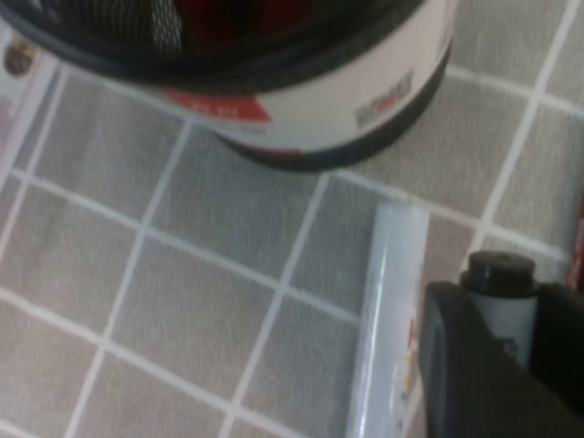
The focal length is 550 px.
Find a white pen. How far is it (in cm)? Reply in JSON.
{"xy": [383, 319], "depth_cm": 16.1}
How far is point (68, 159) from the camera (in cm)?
20.1
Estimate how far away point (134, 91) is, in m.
0.20
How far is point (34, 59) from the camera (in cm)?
19.5
